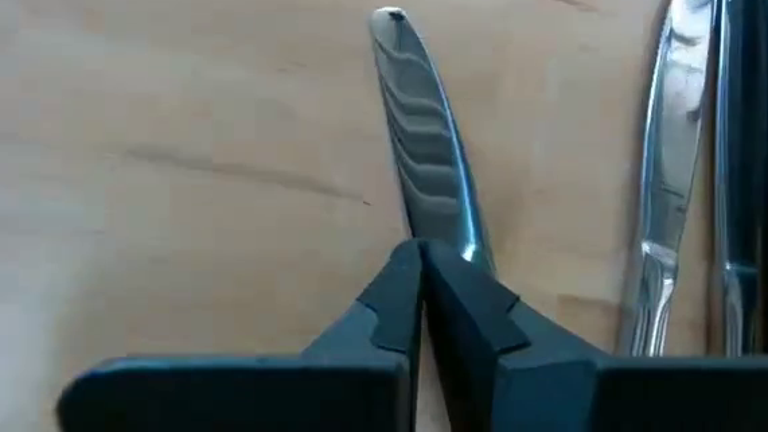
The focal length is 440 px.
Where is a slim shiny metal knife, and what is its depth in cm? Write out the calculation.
Pixel: (440, 198)
Edges: (393, 150), (458, 134)
Apparent size = √((458 - 393)² + (150 - 134)²) = 67 px
True size ≈ 1.7 cm
Depth = focal length × true size / apparent size = 440 × 1.7 / 67 = 11.2 cm
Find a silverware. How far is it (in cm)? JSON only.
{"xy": [741, 109], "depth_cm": 13.2}
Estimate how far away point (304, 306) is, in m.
0.100
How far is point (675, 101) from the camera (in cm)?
13.1
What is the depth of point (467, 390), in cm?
7.2
